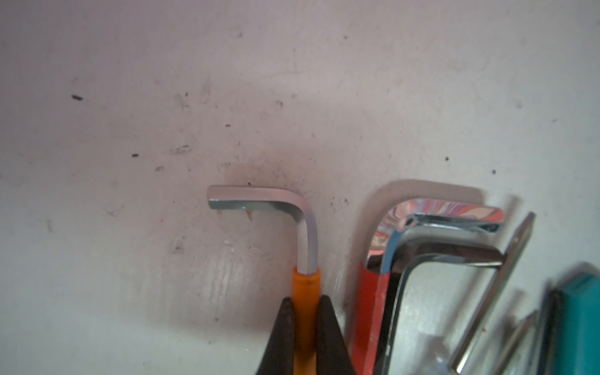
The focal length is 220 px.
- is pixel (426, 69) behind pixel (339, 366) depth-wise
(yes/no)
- Yes.
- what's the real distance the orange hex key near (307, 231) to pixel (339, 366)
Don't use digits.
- Four centimetres.
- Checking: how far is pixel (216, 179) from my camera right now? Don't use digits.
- Nine centimetres.
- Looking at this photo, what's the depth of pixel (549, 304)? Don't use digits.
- Ten centimetres.
